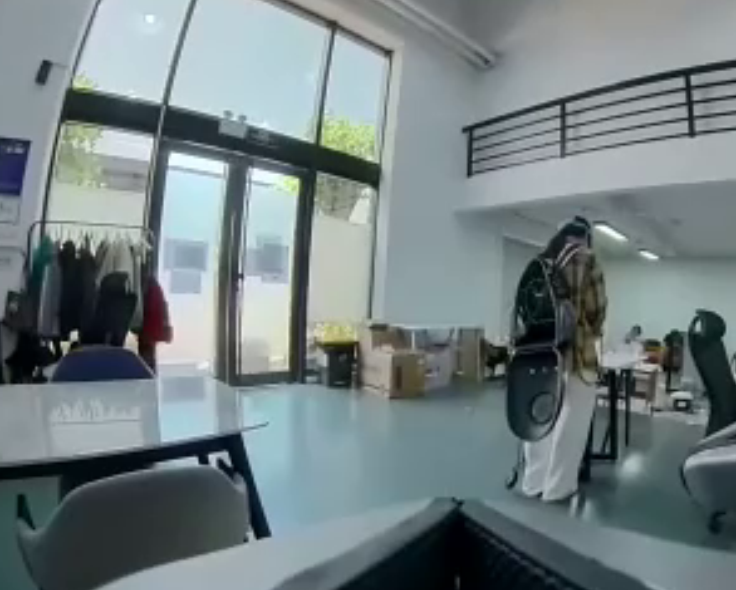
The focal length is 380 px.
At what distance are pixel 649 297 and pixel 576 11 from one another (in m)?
5.030

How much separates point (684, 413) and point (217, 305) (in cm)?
510.1

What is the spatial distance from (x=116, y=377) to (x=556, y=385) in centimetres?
171.8

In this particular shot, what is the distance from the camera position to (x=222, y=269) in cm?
375.5

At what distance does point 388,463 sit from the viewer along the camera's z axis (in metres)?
2.274

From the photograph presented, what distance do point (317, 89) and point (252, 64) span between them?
79.2 centimetres

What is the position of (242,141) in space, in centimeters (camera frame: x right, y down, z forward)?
(-130.1, -154.6, 377.9)

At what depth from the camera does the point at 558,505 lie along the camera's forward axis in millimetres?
1560

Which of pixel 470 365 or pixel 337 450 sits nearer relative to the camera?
pixel 337 450

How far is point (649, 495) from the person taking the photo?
1.552 meters

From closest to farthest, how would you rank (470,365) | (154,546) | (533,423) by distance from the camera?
(154,546) → (533,423) → (470,365)

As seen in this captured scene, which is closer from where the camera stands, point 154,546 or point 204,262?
point 154,546

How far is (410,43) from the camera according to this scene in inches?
178.07

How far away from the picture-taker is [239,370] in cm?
385.5

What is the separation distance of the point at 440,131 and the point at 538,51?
1.676m

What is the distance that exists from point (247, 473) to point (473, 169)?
16.410 feet

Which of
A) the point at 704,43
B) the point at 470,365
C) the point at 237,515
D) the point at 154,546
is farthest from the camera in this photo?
the point at 470,365

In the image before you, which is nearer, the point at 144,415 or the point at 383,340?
the point at 144,415

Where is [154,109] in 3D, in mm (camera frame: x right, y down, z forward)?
(-2031, -1720, 3288)

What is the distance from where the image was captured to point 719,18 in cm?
228.6

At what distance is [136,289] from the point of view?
111.66 inches

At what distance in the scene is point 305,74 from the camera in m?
4.172

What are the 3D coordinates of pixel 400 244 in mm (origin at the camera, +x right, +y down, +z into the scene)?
(382, -609, 4559)
